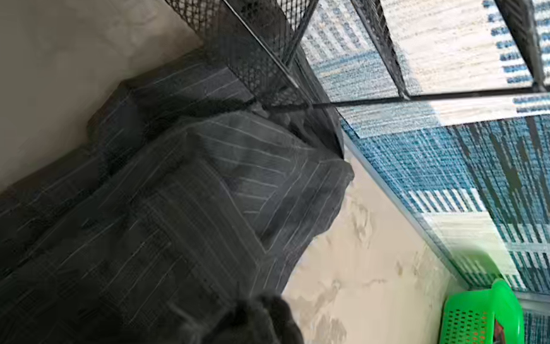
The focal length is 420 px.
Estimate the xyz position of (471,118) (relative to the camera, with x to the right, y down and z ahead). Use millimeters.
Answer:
(215, -56, 434)

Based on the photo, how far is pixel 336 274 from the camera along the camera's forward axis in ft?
1.557

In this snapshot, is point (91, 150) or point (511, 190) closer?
point (91, 150)

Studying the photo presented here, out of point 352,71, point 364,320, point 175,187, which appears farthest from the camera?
point 364,320

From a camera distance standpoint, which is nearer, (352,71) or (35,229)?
(35,229)

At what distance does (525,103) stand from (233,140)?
0.286 m

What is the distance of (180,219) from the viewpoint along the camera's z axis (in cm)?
30.0

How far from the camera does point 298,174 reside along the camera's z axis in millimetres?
383

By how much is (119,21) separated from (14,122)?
9.2cm

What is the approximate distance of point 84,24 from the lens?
29.3 centimetres

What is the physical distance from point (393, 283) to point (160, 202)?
39.3cm

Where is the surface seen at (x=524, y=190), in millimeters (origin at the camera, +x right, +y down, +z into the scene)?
(332, 23, 512)

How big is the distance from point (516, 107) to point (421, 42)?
0.409 ft

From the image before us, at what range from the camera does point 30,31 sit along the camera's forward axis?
10.62 inches

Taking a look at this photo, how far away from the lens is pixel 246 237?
338 millimetres

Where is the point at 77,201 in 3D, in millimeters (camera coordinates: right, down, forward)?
(-113, 17, 278)

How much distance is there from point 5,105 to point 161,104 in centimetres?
8.7

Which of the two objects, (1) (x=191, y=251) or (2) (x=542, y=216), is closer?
(1) (x=191, y=251)

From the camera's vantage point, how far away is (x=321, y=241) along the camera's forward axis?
0.455m

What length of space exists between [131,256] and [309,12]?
199 millimetres

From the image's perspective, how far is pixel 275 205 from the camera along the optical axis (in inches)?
14.54

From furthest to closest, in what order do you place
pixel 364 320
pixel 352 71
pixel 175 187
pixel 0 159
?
pixel 364 320 > pixel 352 71 > pixel 175 187 > pixel 0 159

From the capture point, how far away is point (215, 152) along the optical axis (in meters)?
0.329
